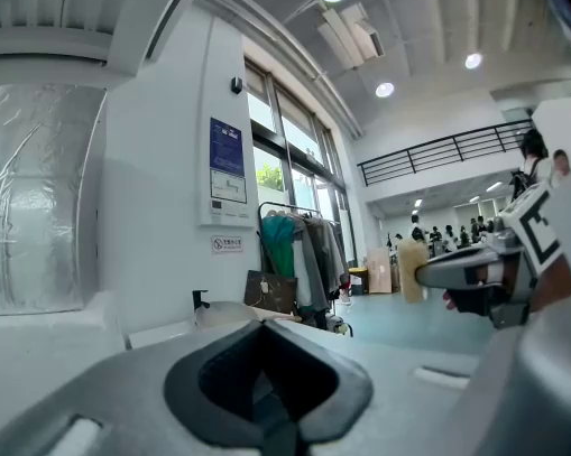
**distance from camera to the pan @ <230, 314>?**
813 millimeters.

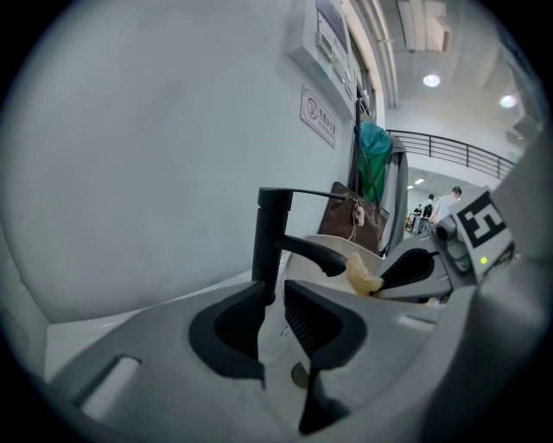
**distance from camera to the faucet @ <270, 238>?**
151 millimeters.

